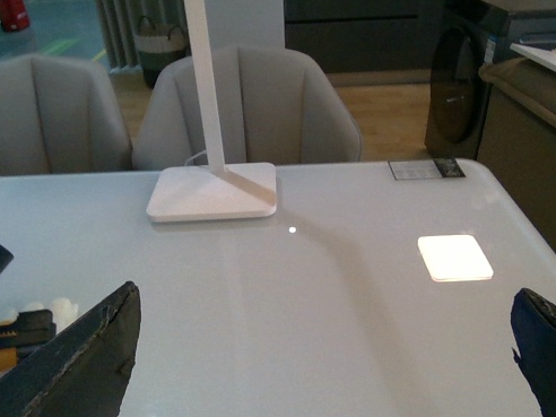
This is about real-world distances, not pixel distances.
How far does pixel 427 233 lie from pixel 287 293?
0.843 feet

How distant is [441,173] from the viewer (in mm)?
865

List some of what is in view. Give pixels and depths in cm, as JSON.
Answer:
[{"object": "glossy white table", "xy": [357, 354], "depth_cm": 52.2}]

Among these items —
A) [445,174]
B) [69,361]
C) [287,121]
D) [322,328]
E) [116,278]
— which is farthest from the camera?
[287,121]

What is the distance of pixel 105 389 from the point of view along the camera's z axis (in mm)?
84

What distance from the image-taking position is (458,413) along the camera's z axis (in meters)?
0.454

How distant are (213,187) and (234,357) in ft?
1.181

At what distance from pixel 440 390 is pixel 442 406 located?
18mm

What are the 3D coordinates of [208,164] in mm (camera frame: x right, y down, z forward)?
(-135, -86, 881)

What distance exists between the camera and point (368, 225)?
0.732 metres

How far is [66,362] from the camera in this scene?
0.243ft

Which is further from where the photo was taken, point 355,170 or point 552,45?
point 552,45

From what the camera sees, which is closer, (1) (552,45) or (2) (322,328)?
(2) (322,328)

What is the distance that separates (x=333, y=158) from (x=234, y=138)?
0.253m

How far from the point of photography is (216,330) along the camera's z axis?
559 millimetres

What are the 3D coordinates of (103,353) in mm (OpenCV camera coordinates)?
(-32, 26, 82)

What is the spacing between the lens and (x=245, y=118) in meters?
1.085

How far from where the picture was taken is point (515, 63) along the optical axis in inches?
62.90
